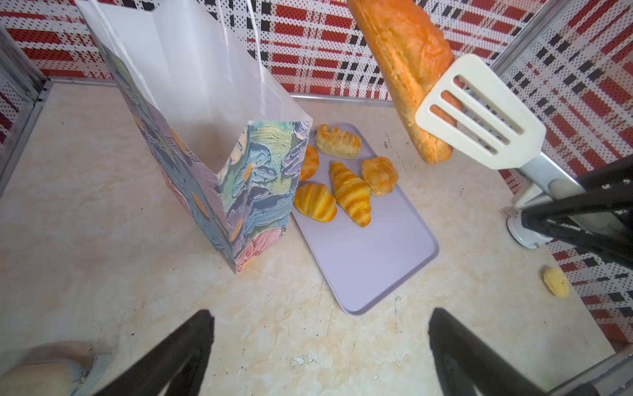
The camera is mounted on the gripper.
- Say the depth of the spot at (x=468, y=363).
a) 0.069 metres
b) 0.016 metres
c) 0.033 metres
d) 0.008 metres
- a)
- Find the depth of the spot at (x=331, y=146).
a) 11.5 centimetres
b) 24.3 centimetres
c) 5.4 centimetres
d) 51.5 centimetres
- d)
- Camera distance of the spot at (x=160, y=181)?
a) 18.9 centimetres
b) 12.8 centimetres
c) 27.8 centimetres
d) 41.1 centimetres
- d)
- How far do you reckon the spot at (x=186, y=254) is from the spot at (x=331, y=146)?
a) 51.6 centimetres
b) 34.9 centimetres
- b)
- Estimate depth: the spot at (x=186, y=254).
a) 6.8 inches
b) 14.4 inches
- b)
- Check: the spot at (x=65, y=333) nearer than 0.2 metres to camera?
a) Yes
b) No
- b)
